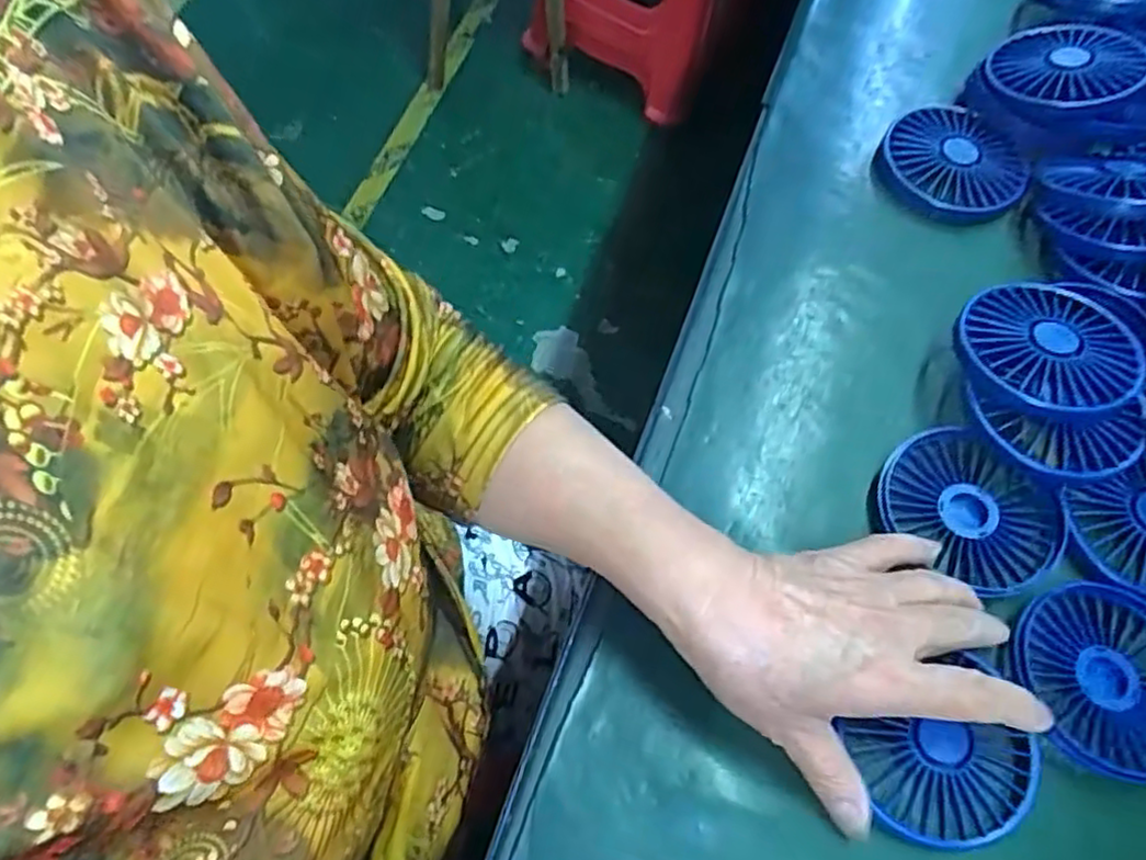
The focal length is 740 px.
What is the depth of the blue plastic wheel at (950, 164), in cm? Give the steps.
Edge pixels: (871, 165), (1029, 165)
Real size ≈ 9.9 cm
Apparent size = 1029 − 871 = 158 px
Distance = focal length × real size ÷ apparent size = 740 × 9.9 ÷ 158 = 46.4 cm
